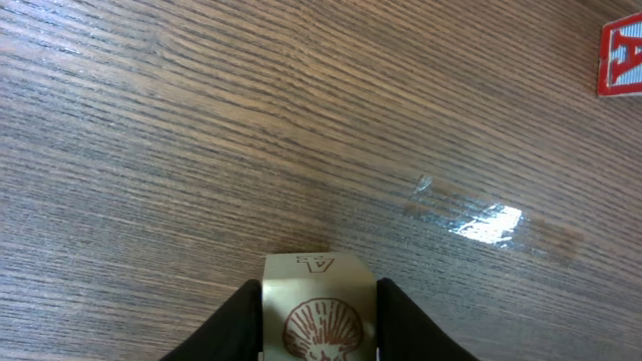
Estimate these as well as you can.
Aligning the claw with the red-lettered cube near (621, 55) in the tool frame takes 12 cm right and 6 cm up.
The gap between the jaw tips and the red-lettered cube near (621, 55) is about 15 cm.
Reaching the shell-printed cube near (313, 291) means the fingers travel 0 cm left, 1 cm up and 1 cm back.
